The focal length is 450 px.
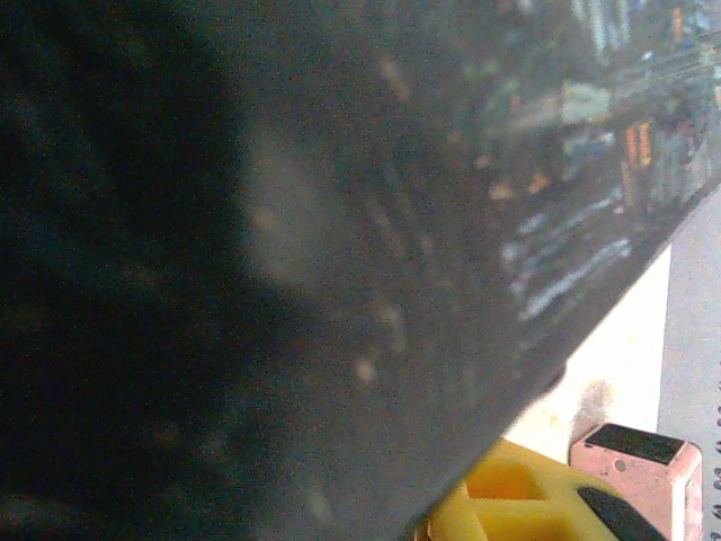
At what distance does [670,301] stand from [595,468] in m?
0.343

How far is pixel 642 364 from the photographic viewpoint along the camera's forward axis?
0.376 meters

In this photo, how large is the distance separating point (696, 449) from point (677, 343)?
282mm

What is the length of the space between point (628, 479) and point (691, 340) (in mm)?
326

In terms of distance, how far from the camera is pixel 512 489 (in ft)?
0.206

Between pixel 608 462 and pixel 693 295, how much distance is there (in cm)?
34.5

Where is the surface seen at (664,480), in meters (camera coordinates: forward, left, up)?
(0.224, -0.159, -0.105)

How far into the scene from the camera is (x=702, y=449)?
0.443 meters

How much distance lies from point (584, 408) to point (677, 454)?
2.03 inches

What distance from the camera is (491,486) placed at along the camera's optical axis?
6.4cm

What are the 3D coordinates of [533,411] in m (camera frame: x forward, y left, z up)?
(0.226, -0.092, -0.070)

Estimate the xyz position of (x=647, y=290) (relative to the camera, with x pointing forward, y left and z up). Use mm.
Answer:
(382, -256, -14)

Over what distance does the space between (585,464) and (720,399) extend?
309mm

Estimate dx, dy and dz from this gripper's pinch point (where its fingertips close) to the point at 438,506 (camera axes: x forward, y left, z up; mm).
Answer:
(-35, -11, 3)

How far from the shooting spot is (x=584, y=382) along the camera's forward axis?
277mm

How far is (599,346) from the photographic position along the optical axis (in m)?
0.297

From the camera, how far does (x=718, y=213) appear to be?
0.490 metres

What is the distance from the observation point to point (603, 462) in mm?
245

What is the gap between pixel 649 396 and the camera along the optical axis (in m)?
0.394
